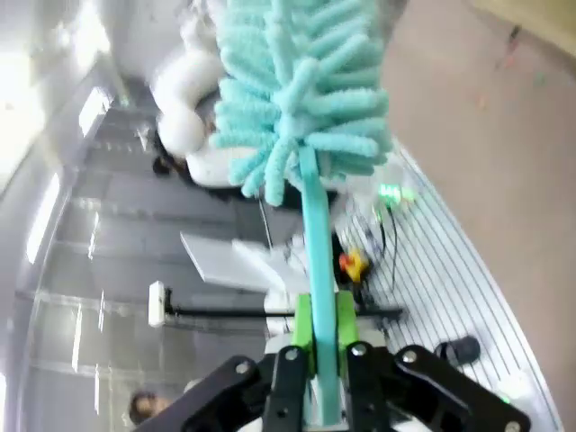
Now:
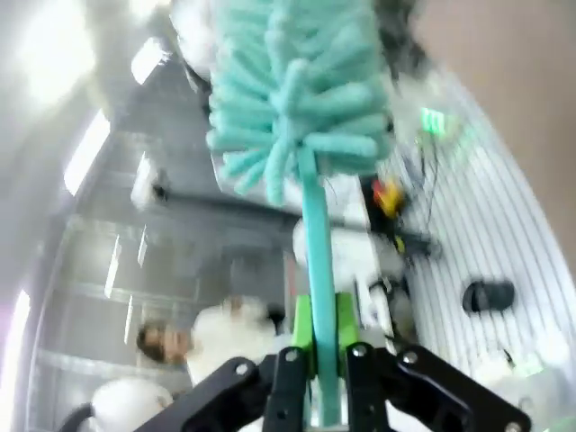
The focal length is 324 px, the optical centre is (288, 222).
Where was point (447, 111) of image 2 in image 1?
[402, 185]
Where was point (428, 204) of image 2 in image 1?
[391, 273]
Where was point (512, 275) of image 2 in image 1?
[475, 333]
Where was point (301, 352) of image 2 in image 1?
on the gripper
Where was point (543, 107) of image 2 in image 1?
[492, 194]
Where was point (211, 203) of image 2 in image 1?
[214, 313]
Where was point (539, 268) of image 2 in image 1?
[497, 320]
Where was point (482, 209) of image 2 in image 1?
[442, 274]
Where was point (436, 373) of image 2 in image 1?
on the gripper
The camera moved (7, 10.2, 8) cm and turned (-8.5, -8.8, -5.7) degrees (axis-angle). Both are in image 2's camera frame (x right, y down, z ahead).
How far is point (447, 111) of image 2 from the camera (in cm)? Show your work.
In image 1: (402, 185)
Lens distortion: too large to triangulate
Depth ≈ 78.9 cm
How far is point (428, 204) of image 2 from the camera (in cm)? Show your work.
In image 1: (391, 273)
Lens distortion: too large to triangulate
Depth ≈ 85.1 cm
